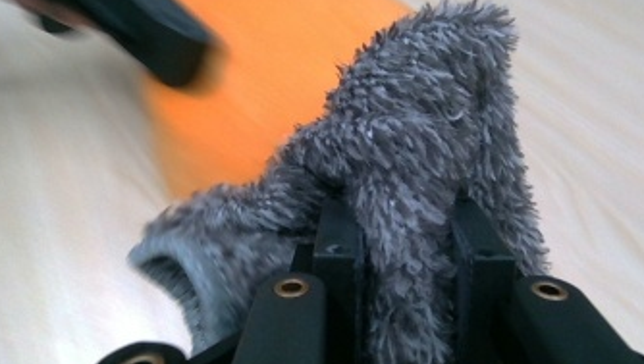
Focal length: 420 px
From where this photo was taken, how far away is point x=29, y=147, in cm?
24.1cm.
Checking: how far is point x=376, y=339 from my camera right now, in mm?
74mm.
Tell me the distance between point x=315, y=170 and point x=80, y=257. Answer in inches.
6.1in.
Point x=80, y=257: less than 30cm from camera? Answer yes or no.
Yes.
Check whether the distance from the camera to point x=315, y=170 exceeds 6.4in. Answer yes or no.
No.
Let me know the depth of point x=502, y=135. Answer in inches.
3.5in.
